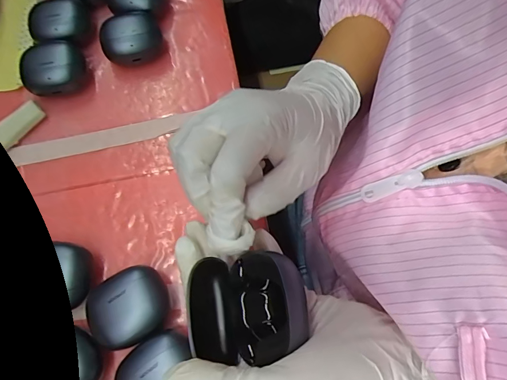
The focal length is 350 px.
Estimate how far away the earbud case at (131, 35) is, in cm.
33.3
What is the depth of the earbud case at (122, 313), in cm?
25.5
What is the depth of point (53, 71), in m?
0.305
